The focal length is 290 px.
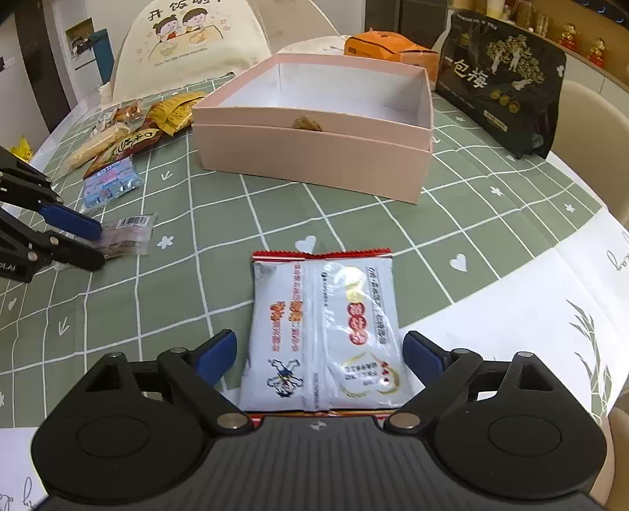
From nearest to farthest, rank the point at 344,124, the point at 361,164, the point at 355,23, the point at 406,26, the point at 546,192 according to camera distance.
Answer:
the point at 344,124, the point at 361,164, the point at 546,192, the point at 406,26, the point at 355,23

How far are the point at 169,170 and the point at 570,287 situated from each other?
0.386m

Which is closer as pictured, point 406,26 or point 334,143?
point 334,143

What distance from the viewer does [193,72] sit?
1.461ft

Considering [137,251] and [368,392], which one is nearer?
[368,392]

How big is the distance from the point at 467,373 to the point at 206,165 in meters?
0.266

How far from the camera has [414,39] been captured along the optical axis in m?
1.233

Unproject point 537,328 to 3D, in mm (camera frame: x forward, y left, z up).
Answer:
(154, -148, -42)

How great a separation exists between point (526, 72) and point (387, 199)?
0.880 feet

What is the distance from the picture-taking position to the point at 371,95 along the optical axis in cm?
33.3

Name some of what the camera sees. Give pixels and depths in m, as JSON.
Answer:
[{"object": "black bag", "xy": [499, 83], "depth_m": 0.272}, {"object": "cream cartoon bag", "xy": [189, 43], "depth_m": 0.419}, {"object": "orange bag", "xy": [393, 51], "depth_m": 0.349}]

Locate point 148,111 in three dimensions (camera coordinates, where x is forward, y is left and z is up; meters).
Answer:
(0.388, 0.292, 0.264)

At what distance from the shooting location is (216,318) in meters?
0.166

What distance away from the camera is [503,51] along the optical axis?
244 millimetres

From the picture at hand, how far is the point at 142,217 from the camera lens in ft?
0.729

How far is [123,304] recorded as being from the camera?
0.170 meters

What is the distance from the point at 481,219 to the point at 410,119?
177mm

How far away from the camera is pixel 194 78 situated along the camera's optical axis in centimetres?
45.2
